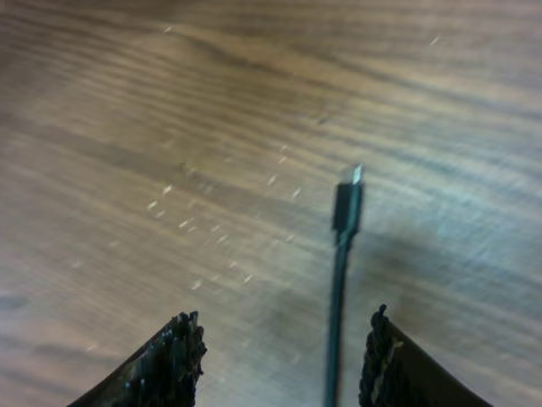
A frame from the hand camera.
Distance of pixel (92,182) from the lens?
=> 19.9 cm
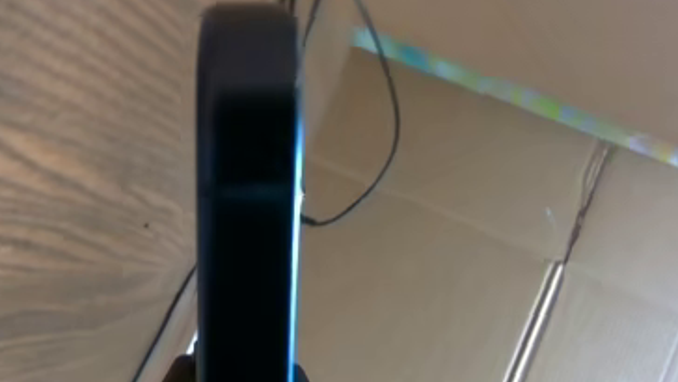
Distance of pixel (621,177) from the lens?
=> 103.4 cm
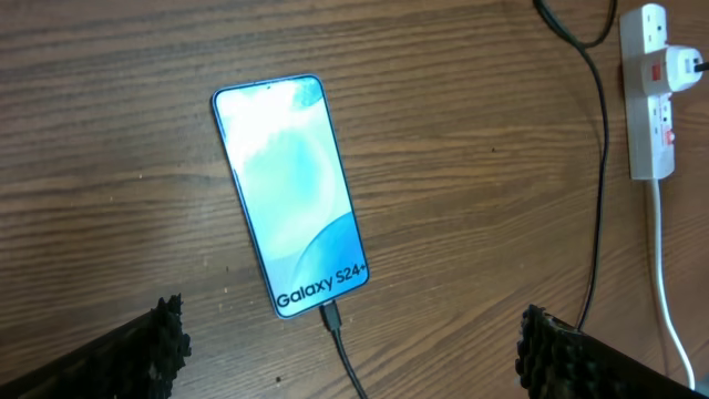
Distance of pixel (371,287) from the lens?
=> 28.8 cm
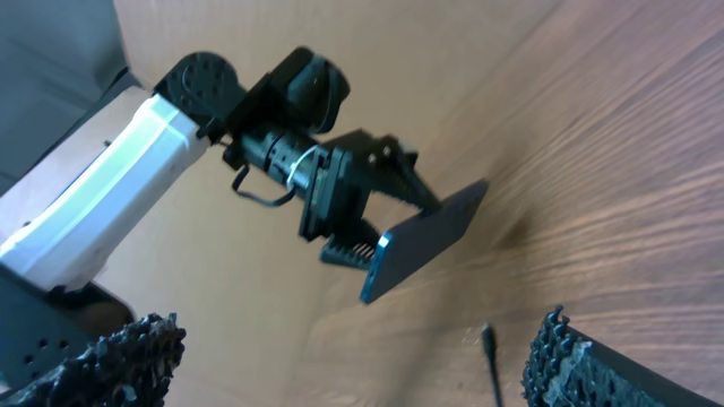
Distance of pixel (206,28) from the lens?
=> 78.6 cm
